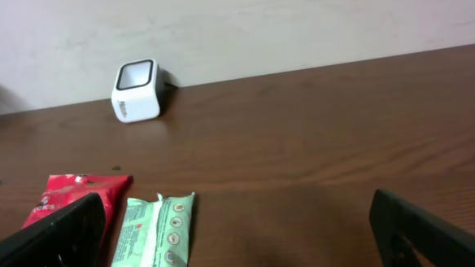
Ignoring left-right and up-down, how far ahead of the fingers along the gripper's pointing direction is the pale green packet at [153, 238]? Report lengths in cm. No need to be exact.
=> 11 cm.
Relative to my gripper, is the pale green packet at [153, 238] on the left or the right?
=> Left.
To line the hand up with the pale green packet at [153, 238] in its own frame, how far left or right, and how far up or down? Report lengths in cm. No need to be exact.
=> 8 cm to the left, 14 cm down.
